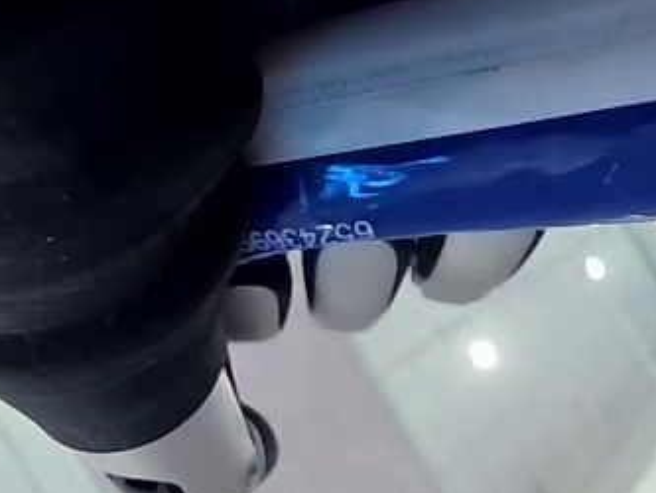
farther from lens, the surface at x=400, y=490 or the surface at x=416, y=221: the surface at x=400, y=490
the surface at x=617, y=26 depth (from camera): 7 cm
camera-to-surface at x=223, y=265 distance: 8 cm
